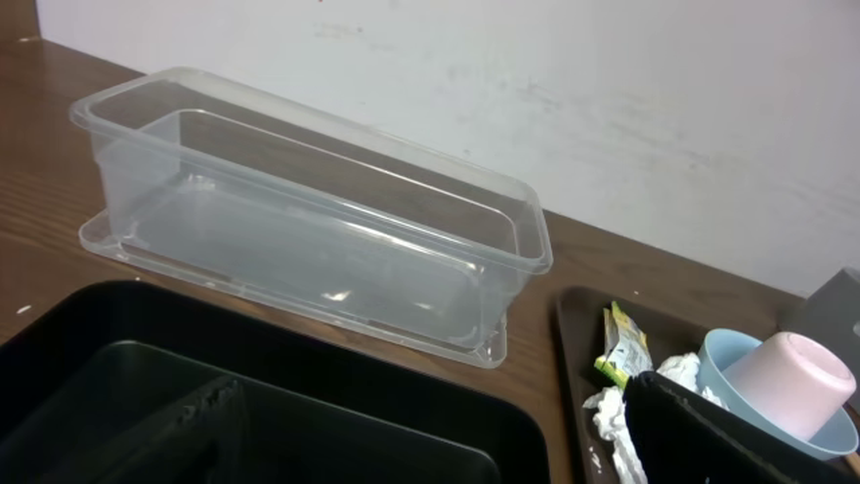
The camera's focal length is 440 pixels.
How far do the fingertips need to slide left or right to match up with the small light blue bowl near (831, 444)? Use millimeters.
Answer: right 296
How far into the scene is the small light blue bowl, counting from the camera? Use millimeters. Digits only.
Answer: 321
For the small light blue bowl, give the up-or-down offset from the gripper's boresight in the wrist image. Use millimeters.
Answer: down 203
